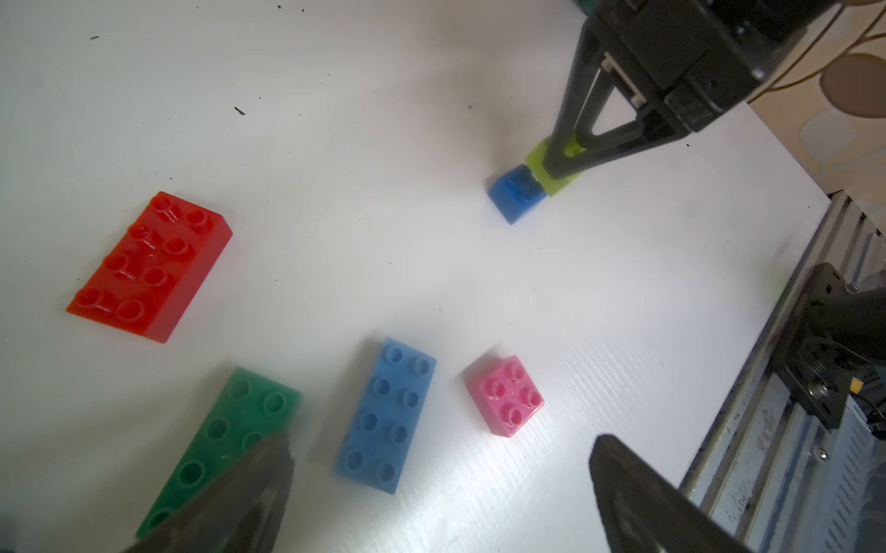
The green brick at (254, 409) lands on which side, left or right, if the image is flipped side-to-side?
right

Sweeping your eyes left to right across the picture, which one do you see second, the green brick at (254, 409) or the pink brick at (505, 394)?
the pink brick

